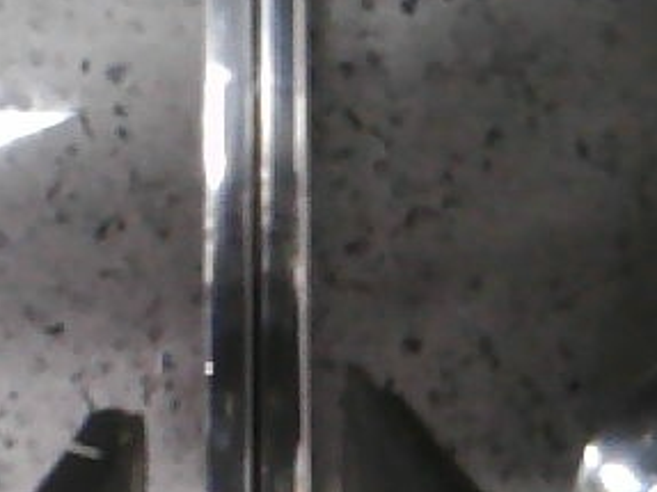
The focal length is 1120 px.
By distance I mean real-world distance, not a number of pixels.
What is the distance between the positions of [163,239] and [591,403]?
0.056 m

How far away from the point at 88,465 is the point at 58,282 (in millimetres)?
40

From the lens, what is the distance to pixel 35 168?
0.129 m

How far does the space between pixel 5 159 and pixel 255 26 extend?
0.108ft

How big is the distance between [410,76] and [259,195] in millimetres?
22

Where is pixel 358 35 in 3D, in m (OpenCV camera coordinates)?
(0.003, -0.024, 0.127)

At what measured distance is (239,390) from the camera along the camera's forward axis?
139mm

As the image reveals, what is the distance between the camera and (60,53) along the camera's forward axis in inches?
4.94

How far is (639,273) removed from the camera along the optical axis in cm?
13.8

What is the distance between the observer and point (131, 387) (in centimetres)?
13.8

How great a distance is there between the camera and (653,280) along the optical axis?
139mm

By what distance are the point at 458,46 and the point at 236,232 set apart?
33mm

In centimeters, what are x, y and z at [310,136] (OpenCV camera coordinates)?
(-0.2, -1.3, 13.0)

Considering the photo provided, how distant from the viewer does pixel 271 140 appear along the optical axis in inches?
5.11

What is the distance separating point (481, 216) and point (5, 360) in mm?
60

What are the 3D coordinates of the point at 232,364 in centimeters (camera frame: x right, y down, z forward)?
(-1.2, 1.4, 13.8)

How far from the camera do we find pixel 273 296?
0.135 m

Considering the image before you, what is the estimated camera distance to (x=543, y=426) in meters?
0.144
